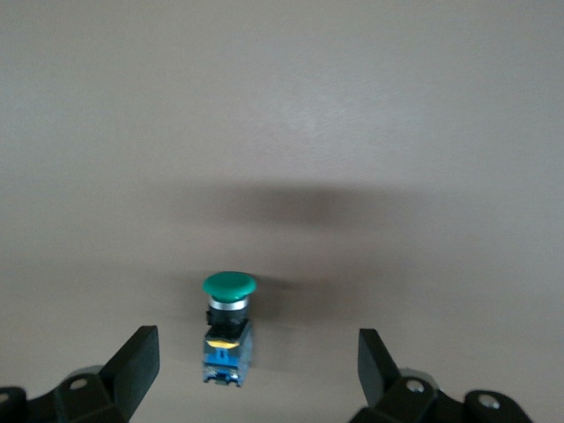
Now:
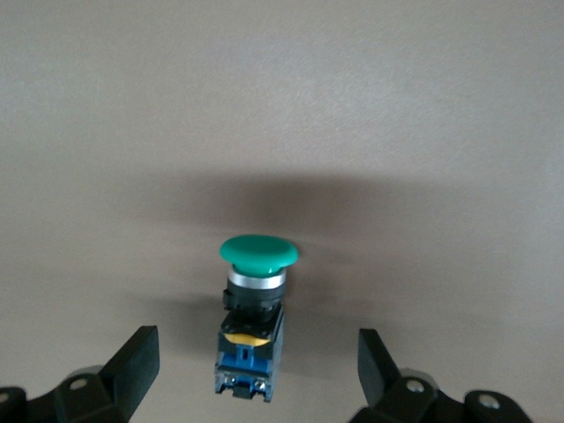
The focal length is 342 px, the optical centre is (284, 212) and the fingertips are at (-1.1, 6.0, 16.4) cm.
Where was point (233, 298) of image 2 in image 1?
[213, 317]
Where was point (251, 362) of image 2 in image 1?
[226, 359]
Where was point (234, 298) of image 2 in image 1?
[213, 317]
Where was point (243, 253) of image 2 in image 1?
[218, 287]
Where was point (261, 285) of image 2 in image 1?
[230, 307]
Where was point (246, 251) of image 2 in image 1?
[220, 286]
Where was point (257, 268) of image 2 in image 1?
[227, 297]
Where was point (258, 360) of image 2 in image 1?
[231, 358]
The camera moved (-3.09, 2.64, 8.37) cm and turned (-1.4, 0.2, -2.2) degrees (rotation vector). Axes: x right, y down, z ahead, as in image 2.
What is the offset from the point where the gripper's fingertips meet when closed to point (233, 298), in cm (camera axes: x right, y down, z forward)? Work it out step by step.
Match in image 1: (213, 317)
Lens distortion: small
Corrected for the turn = (213, 317) rotated by (1.4, -0.2, 2.2) degrees = (208, 305)
Shift in x = 208 - 233 = -25 px
Pixels from centre = 208 - 284 = -76 px
Depth = (focal length * move right - pixels from centre * move ahead) / shift = (342 * (-3.09) - (-76) * 8.37) / (-25) = (-1056.78 - (-636.12)) / (-25) = -420.66 / (-25) = 16.8 cm
Right of the camera = (x - centre x) * depth / focal length = (233 - 284) * 16.8 / 342 = -2.5 cm
Down from the camera = (y - centre y) * depth / focal length = (298 - 212) * 16.8 / 342 = 4.2 cm
From the fingertips = (right, down, depth) - fingertips = (-2.5, 4.2, 16.8) - (-1.1, 6.0, 16.4) = (-1.4, -1.8, 0.4) cm
Between the fingers? maybe
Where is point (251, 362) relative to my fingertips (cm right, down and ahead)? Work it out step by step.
Match in image 1: (226, 359)
Lens distortion: small
Corrected for the turn = (226, 359) rotated by (1.4, -0.2, 2.2) degrees = (220, 347)
Shift in x = 220 - 251 = -31 px
Pixels from centre = 220 - 284 = -64 px
Depth = (focal length * move right - pixels from centre * move ahead) / shift = (342 * (-3.09) - (-64) * 8.37) / (-31) = (-1056.78 - (-535.68)) / (-31) = -521.1 / (-31) = 16.8 cm
Right of the camera = (x - centre x) * depth / focal length = (251 - 284) * 16.8 / 342 = -1.6 cm
Down from the camera = (y - centre y) * depth / focal length = (362 - 212) * 16.8 / 342 = 7.4 cm
From the fingertips = (right, down, depth) - fingertips = (-1.6, 7.4, 16.8) - (-1.1, 6.0, 16.4) = (-0.5, 1.4, 0.4) cm
Between the fingers? maybe
